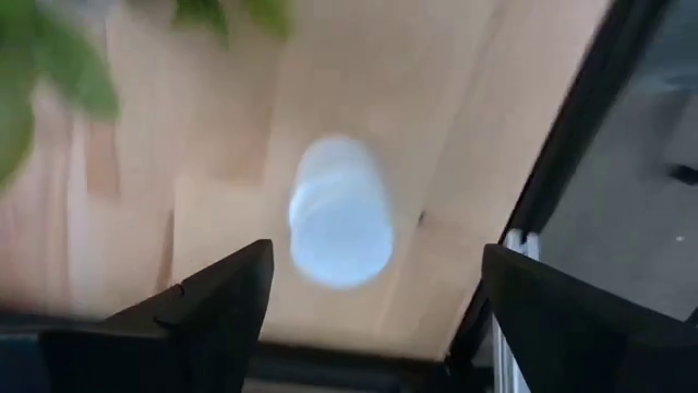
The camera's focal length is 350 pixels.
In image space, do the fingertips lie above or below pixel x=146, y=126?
The fingertips appear below pixel x=146, y=126 in the frame.
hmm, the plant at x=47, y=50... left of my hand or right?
Left.
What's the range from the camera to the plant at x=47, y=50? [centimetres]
Somewhere near 15.6 centimetres.
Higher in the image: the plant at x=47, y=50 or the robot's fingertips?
The plant at x=47, y=50 is higher in the image.
